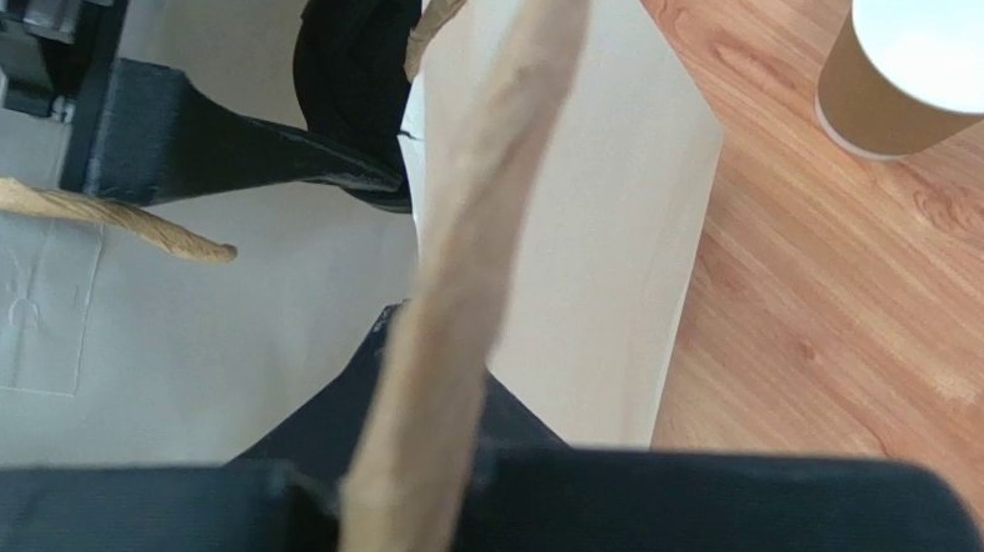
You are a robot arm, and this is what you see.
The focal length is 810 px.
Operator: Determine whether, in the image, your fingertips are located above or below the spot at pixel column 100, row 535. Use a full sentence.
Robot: The fingertips appear above the spot at pixel column 100, row 535 in the image.
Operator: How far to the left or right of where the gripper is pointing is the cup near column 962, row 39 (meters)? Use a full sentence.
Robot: To be in line with the cup near column 962, row 39, the fingertips should slide 0.223 m to the right.
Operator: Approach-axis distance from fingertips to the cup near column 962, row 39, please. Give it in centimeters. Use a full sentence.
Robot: Depth-wise, along the approach, the cup near column 962, row 39 lies in front of the fingers by 18.8 cm.
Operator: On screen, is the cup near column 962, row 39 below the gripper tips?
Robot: No.
